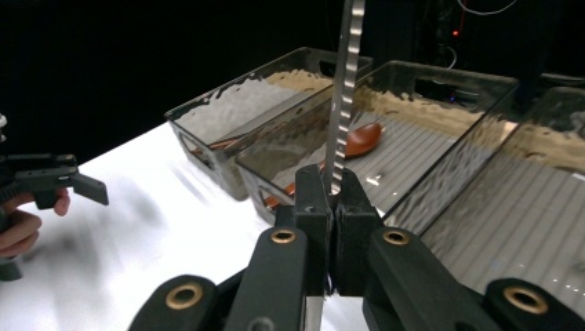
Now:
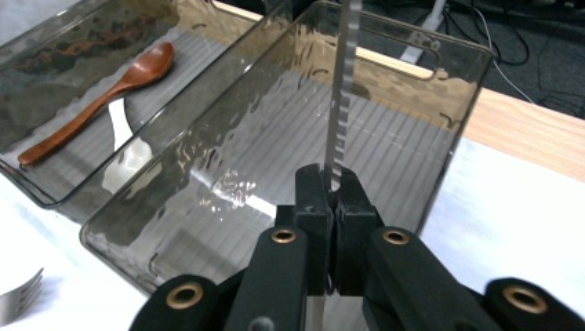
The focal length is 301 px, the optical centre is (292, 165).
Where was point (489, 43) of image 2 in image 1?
out of view
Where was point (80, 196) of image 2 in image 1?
hidden
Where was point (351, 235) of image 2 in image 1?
on the gripper
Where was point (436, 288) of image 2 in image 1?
on the gripper
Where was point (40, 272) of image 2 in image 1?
hidden
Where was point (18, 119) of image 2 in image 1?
[260, 173]
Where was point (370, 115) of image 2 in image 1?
out of view
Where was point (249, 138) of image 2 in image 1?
[478, 210]
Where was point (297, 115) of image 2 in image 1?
[524, 193]
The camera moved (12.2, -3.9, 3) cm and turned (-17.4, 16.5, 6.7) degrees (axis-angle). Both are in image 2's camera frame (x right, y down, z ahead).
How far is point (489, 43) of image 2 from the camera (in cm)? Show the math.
In image 1: out of view, so can't triangulate
Depth by eye ≈ 133.6 cm
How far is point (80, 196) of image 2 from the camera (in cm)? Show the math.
In image 1: hidden, so can't triangulate
Depth by eye ≈ 17.7 cm
